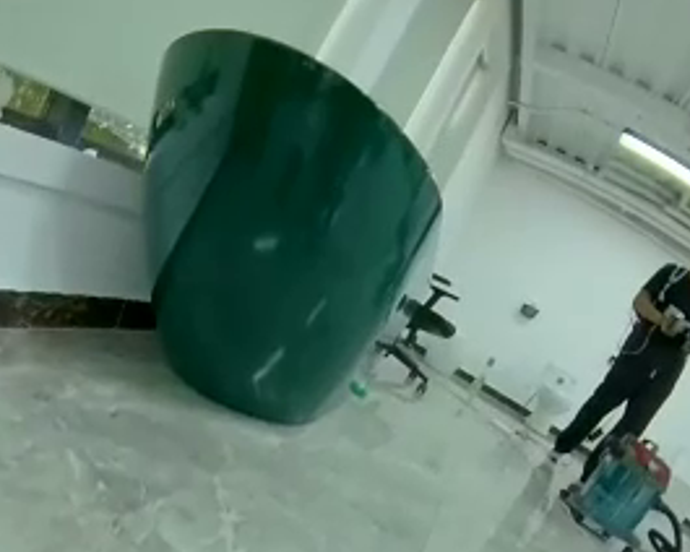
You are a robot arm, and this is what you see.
Taking the spot at pixel (654, 501) as the reference, how far behind it is the spot at pixel (607, 225) in depth? Answer in a sentence.
Answer: Along the optical axis, the spot at pixel (607, 225) is offset behind the spot at pixel (654, 501) by 2.82 m.
Taking the spot at pixel (282, 162) as the reference, how far behind it is the spot at pixel (475, 126) in depth? Answer in a sentence.
Answer: Along the optical axis, the spot at pixel (475, 126) is offset behind the spot at pixel (282, 162) by 2.71 m.
Taking the spot at pixel (240, 436) as the reference, how far behind it is the spot at pixel (561, 313) in depth? Answer in a sentence.
Answer: Along the optical axis, the spot at pixel (561, 313) is offset behind the spot at pixel (240, 436) by 3.27 m.
